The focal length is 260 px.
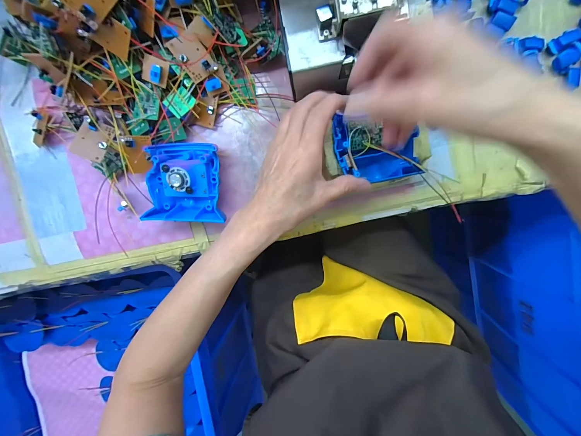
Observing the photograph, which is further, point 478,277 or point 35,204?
point 478,277

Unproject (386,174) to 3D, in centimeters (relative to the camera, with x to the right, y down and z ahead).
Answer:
(10.4, -4.7, 27.8)

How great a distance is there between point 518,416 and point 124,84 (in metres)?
0.94

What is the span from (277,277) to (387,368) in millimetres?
275

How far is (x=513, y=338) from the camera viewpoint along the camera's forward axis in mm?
544

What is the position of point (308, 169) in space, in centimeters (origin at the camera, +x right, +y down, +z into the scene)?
(1.7, -4.3, 23.1)

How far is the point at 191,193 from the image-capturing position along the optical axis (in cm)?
27.9

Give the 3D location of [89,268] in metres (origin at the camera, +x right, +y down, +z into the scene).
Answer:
(-0.266, 0.067, 0.339)

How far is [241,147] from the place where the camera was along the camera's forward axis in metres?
0.30

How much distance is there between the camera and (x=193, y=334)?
0.26m

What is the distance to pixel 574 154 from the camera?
141 mm

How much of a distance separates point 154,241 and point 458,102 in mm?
342

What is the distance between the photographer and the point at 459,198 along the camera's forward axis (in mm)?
306

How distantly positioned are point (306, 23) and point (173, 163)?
0.18 meters

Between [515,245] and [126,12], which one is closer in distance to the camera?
[126,12]

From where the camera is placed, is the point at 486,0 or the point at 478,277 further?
the point at 478,277

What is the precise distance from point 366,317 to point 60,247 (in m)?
0.40

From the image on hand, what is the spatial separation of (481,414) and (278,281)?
0.34m

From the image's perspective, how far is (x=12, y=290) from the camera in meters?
0.35

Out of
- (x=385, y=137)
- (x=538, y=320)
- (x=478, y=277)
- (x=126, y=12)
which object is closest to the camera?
(x=385, y=137)

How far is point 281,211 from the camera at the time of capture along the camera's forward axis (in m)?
0.24

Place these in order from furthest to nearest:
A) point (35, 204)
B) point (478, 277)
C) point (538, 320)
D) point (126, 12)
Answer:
point (478, 277) > point (538, 320) > point (35, 204) > point (126, 12)

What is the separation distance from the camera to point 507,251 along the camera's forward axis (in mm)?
534
